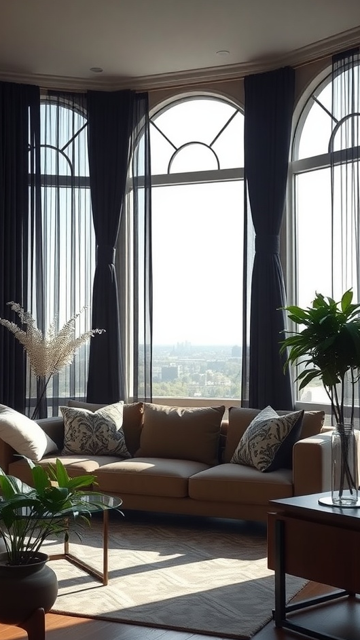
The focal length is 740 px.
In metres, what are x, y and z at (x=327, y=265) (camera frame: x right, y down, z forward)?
(1.25, -0.47, 6.26)

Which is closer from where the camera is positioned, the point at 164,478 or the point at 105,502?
the point at 105,502

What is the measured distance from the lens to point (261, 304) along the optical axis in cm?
628

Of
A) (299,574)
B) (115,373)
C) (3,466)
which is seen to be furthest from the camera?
(115,373)

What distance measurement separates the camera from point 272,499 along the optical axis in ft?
15.8

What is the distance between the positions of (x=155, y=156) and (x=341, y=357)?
156 inches

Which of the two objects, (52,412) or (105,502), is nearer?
(105,502)

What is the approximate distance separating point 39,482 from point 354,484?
58.0 inches

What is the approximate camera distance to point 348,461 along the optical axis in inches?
138

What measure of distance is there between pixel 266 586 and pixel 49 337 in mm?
3139

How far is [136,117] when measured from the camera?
6.88 m

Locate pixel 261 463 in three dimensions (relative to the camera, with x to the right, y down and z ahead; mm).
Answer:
(558, 990, 5056)

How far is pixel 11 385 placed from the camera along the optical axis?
21.9ft

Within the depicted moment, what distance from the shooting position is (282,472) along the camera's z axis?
502cm

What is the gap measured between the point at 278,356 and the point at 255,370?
9.3 inches

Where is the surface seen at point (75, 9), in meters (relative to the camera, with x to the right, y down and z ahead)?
(-0.77, -2.27, 5.40)

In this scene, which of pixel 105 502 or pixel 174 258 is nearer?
pixel 105 502

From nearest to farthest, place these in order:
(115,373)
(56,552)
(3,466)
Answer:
1. (56,552)
2. (3,466)
3. (115,373)

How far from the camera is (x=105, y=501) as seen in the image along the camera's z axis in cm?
397

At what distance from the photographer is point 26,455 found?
5474 millimetres

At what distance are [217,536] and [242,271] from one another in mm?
2429

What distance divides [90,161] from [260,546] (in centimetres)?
386

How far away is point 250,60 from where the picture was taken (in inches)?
251
